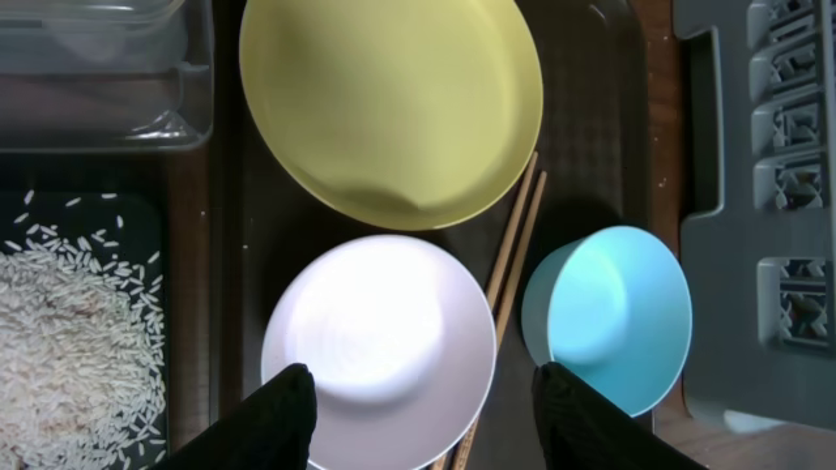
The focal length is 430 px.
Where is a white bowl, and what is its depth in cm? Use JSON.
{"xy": [382, 319], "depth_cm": 25.1}
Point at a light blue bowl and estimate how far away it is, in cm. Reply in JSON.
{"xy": [608, 298], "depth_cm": 31.5}
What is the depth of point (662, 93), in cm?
35.0
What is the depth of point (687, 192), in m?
0.357
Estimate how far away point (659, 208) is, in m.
0.343
